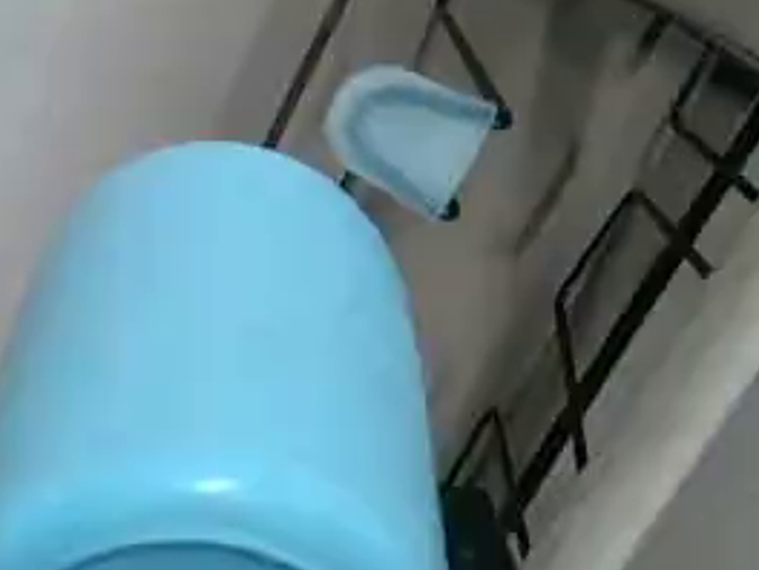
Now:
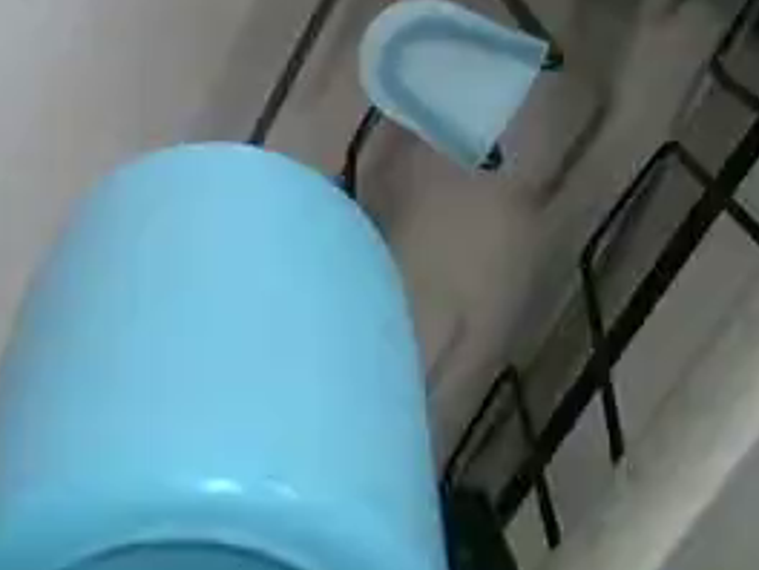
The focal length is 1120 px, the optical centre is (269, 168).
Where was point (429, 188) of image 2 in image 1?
[409, 239]
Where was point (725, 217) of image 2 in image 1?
[686, 263]
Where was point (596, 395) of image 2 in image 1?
[569, 441]
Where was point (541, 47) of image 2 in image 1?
[491, 110]
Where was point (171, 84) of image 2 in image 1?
[162, 145]
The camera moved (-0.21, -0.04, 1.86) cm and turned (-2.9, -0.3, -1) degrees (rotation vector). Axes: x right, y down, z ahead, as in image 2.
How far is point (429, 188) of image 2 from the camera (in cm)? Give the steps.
Match in image 1: (409, 239)
Lens distortion: small
With the camera's turn undone = (409, 239) rotated by (2.9, 0.3, 1) degrees = (414, 185)
Shift in x = 414 - 429 = -15 px
Pixels from centre = 414 - 269 = 145 px
Depth = (focal length * move right - pixels from centre * move ahead) / shift = (1120 * (-0.21) - 145 * 1.86) / (-15) = (-235.2 - 269.7) / (-15) = -504.9 / (-15) = 33.7 cm
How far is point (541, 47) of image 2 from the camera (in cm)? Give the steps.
Match in image 1: (491, 110)
Lens distortion: small
With the camera's turn undone = (491, 110) rotated by (2.9, 0.3, 1) degrees = (499, 57)
Shift in x = 499 - 541 = -42 px
Pixels from centre = 499 - 269 = 230 px
Depth = (focal length * move right - pixels from centre * move ahead) / shift = (1120 * (-0.21) - 230 * 1.86) / (-42) = (-235.2 - 427.8) / (-42) = -663 / (-42) = 15.8 cm
